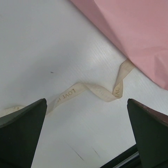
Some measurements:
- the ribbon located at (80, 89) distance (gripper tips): 17 centimetres
